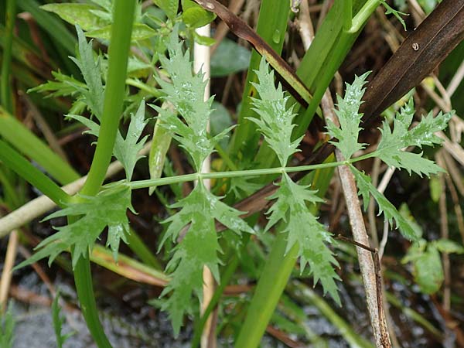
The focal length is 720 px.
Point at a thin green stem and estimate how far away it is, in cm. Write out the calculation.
Location: (237, 172)
Edge pixels: (130, 184), (369, 156)
Apparent size = √((369 − 130)² + (184 − 156)²) = 241 px
Actual size ≈ 7.8 cm
Depth = focal length × actual size / apparent size = 720 × 7.8 / 241 = 23.3 cm
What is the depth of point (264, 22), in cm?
28.2
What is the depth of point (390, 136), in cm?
24.9
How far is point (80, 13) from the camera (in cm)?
30.2
